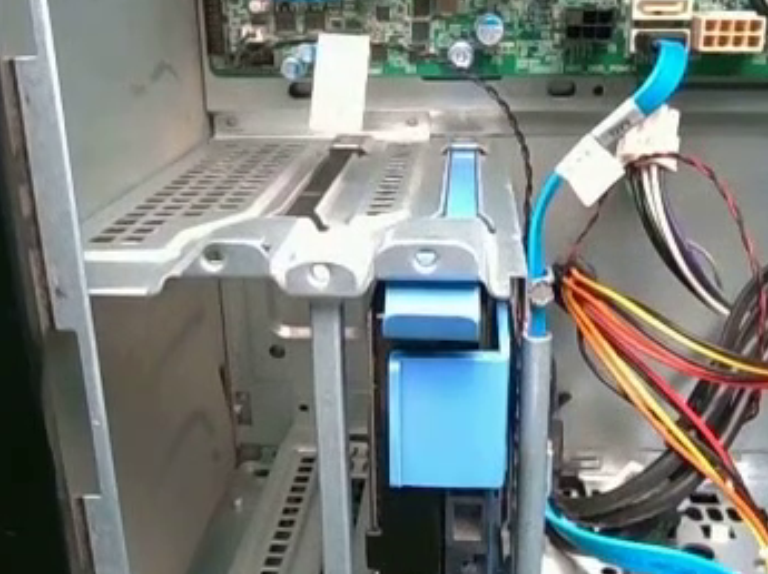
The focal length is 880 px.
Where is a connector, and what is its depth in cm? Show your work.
Location: (726, 30)
Edges: (693, 32), (764, 32)
Apparent size = 764 - 693 = 71 px
Physical size ≈ 2.1 cm
Distance = focal length · physical size / apparent size = 880 · 2.1 / 71 = 26.0 cm
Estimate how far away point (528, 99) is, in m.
0.287
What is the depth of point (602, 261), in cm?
30.5
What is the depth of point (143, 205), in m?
0.206
